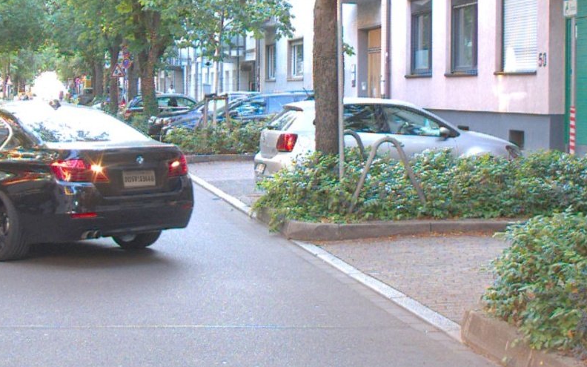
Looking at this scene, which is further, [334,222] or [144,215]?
[334,222]

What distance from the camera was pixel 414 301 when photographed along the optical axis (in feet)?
30.5

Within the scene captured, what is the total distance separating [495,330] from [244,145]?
2027 centimetres

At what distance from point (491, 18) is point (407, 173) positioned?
1193cm

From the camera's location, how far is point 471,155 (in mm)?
15461

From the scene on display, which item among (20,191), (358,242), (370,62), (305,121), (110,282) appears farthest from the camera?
(370,62)

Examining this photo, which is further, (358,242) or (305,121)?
(305,121)

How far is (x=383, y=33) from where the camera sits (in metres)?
33.6

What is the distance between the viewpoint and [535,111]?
76.9 feet

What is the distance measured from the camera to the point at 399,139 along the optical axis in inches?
663

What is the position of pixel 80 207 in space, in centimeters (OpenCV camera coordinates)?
(-189, 20, 1054)

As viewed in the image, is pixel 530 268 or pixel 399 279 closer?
pixel 530 268

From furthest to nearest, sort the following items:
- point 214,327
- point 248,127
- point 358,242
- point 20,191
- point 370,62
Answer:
point 370,62 > point 248,127 > point 358,242 > point 20,191 > point 214,327

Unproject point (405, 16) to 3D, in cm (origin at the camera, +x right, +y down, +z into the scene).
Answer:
(296, -418, 3162)

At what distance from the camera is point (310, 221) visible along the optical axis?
13.3m

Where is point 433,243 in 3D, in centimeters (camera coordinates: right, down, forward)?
(146, 59, 1277)

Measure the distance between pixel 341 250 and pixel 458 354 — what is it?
4995 mm

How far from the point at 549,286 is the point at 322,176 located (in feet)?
24.0

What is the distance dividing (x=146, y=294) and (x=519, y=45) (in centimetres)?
1669

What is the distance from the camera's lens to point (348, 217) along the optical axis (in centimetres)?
1358

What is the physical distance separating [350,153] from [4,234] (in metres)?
5.52

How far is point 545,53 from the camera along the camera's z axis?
23.0 m

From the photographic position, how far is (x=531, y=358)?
273 inches
